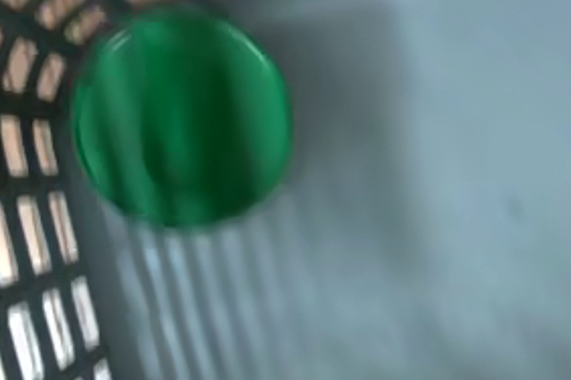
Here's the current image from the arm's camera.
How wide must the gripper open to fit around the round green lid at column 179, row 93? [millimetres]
My estimate is 64 millimetres.
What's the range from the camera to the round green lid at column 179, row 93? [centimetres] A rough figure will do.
Somewhere near 20 centimetres.
